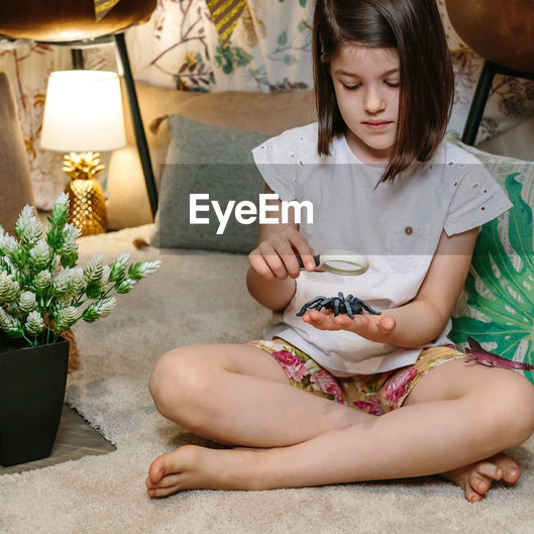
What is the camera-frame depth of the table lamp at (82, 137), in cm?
242.6
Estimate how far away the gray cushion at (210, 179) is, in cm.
232.4
